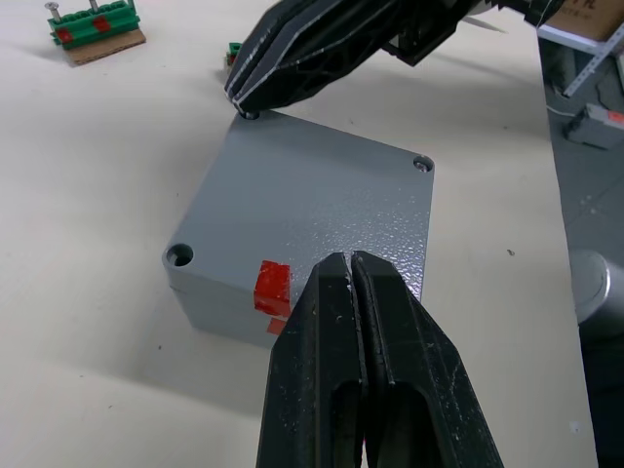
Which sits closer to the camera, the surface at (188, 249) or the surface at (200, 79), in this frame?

the surface at (188, 249)

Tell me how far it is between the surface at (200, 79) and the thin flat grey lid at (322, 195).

It comes to 0.153 m.

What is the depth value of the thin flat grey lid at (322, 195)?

Around 0.127 m.

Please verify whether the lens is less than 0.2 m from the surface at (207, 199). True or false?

true

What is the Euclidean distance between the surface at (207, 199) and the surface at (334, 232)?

0.041 m

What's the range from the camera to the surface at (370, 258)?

About 0.092 m from the camera.

